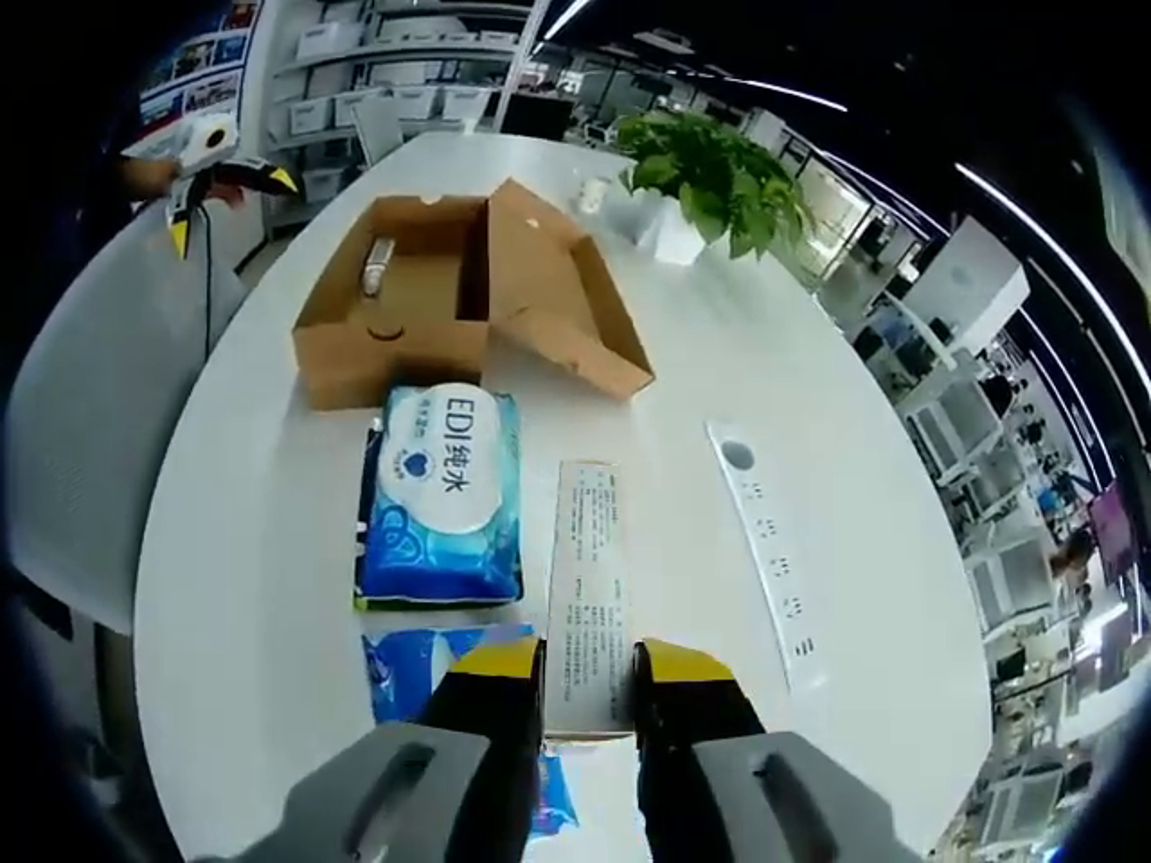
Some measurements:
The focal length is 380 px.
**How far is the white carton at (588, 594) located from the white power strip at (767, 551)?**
Just about 27.6 cm.

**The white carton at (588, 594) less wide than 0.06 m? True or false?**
True.

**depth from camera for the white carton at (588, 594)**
Depth: 11.8 cm.

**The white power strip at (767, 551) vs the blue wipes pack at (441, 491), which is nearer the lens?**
That's the blue wipes pack.

